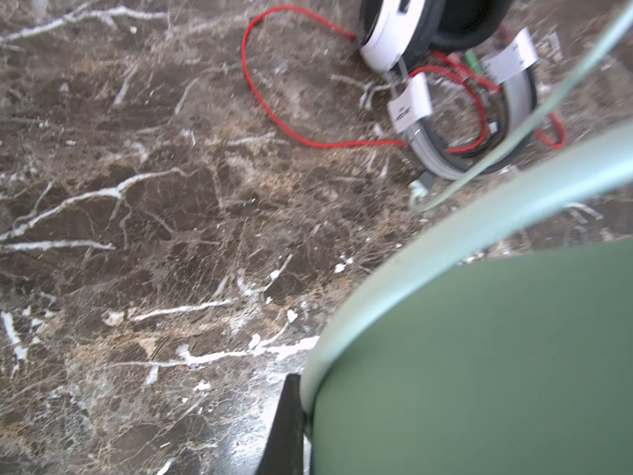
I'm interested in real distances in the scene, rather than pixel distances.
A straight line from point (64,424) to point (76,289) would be 3.9 inches long.
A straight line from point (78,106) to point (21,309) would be 6.7 inches long.
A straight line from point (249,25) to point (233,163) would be 5.7 inches long.
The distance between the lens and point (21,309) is 8.3 inches.
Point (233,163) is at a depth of 10.3 inches.
